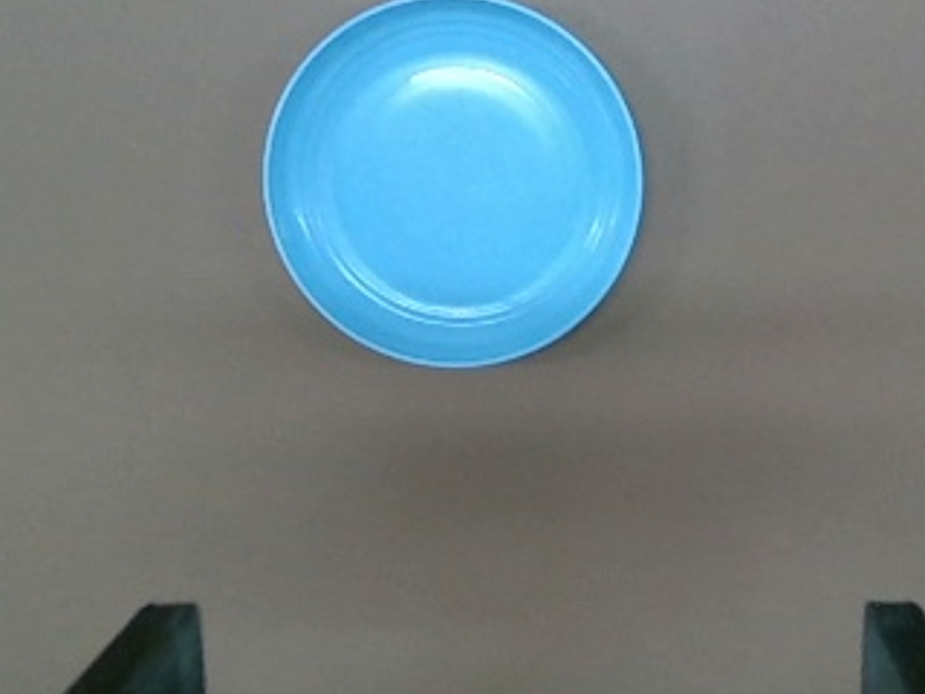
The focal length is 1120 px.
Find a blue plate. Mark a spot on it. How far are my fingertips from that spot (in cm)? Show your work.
Where the fingertips would meet: pixel (536, 627), depth ≈ 16.4 cm
Blue plate: pixel (455, 160), depth ≈ 60.1 cm
Ahead = object depth - fingertip depth = 60.1 - 16.4 = 43.7 cm
Right of the fingertips ≈ -7.1 cm
Down from the fingertips ≈ -8.5 cm
Distance = √(ahead² + right² + down²) = √(43.7² + (-7.1)² + (-8.5)²) = 45.1 cm
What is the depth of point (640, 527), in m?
0.638
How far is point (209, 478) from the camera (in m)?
0.629
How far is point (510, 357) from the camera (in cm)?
59.9
